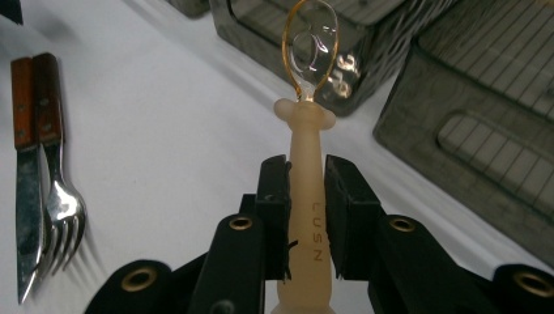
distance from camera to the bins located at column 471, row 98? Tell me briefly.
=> Roughly 128 mm.
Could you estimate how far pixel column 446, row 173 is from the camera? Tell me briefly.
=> It's 166 mm away.
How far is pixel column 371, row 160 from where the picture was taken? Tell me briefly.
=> Estimated at 191 mm.
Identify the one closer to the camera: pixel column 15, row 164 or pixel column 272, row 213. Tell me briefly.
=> Pixel column 272, row 213, by the look of it.
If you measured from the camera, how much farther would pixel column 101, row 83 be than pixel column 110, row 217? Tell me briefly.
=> I'd say 59 mm.
